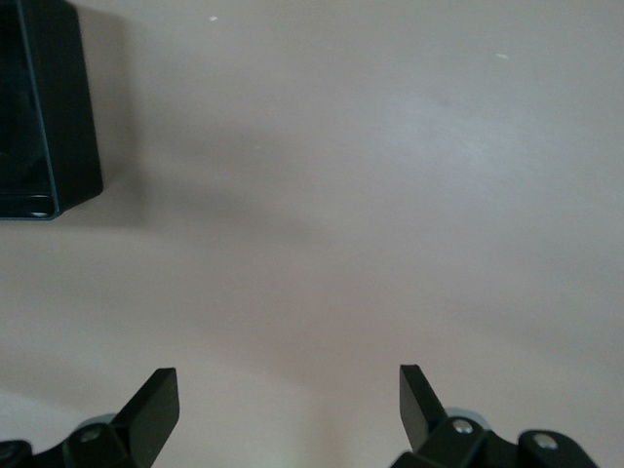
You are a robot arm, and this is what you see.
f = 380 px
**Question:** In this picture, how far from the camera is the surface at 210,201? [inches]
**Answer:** 19.2 inches

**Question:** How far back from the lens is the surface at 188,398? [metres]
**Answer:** 0.574 metres

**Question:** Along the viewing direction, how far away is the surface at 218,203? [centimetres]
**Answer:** 48.9 centimetres

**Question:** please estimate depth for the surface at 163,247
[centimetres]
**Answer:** 50.8 centimetres

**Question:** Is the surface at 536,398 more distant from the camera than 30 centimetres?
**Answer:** Yes

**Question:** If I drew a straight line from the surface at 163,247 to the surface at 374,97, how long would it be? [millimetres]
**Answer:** 334 millimetres

